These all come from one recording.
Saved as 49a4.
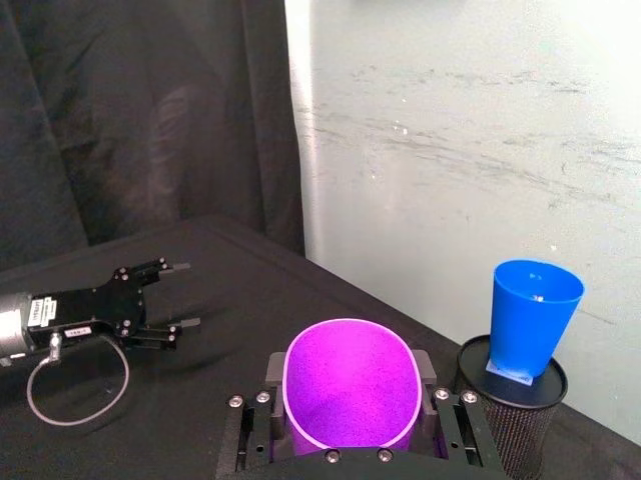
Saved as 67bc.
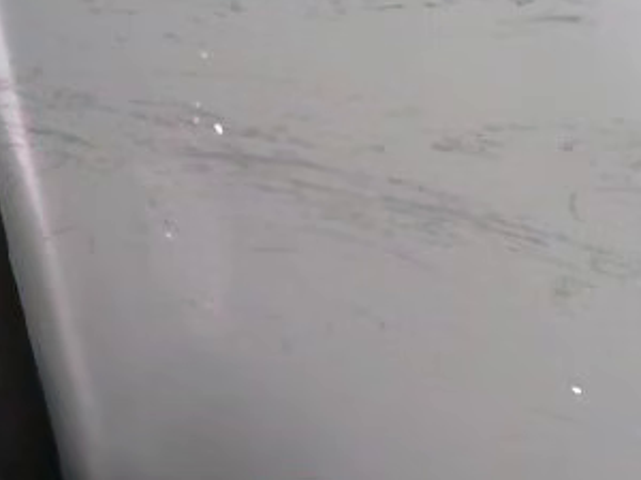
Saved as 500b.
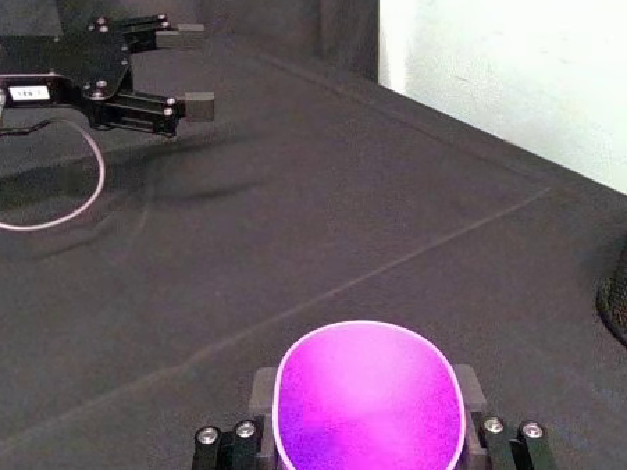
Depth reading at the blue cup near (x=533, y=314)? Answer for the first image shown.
28.4 centimetres
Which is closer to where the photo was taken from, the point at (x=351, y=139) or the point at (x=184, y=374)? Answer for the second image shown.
the point at (x=351, y=139)
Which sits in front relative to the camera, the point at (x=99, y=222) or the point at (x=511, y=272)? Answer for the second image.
the point at (x=511, y=272)
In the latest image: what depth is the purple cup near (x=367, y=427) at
17.5 centimetres
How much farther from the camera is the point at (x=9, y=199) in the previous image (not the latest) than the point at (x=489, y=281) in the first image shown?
18.9 centimetres
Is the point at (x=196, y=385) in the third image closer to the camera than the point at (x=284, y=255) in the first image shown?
yes
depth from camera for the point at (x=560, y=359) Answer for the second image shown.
56.7 centimetres
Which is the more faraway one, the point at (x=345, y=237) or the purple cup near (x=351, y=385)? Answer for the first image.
the point at (x=345, y=237)
